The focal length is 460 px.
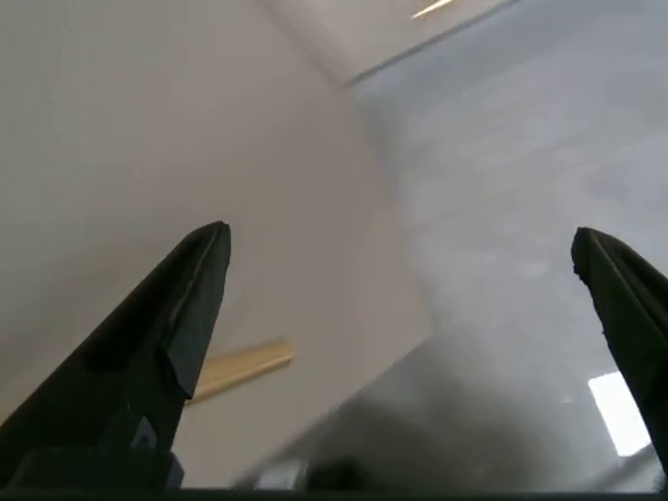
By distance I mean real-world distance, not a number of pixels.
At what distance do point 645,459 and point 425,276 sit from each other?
38.1cm

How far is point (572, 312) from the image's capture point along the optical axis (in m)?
0.615

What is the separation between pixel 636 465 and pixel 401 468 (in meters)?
0.324

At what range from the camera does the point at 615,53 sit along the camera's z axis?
2.077 feet

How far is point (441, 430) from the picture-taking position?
67.5 cm

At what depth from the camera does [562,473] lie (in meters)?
0.601

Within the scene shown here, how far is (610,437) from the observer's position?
583mm

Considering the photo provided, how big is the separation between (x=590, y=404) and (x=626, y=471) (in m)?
0.091

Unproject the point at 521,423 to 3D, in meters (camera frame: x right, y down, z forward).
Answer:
(0.267, 0.248, 0.630)

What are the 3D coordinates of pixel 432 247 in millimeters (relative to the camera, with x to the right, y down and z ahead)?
(155, -6, 706)

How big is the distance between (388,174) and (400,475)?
47.6 cm

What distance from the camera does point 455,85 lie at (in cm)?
71.8

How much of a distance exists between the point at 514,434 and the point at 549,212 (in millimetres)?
327

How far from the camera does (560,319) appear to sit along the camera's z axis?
62.1 centimetres

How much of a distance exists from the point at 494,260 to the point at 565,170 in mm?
168

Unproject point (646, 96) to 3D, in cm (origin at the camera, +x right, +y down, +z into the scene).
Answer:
(44.8, -22.1, 61.4)

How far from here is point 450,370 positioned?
67.6 cm

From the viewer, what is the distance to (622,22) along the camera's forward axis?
2.079ft
